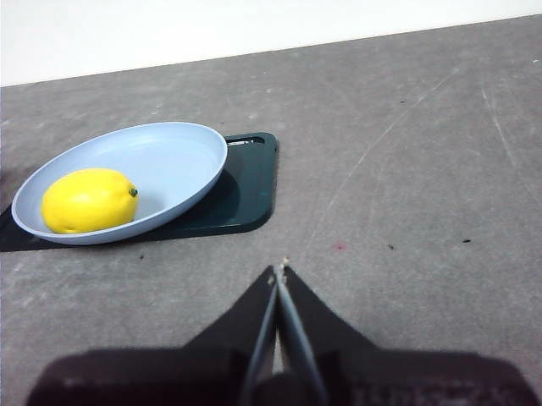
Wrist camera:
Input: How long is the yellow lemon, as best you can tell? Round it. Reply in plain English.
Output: The estimate for the length of the yellow lemon is 7 cm.
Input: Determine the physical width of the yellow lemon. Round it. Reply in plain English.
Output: The true width of the yellow lemon is 5 cm.
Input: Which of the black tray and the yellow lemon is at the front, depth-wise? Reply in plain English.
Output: Looking at the black tray and the yellow lemon, what sits nearer the lens is the yellow lemon.
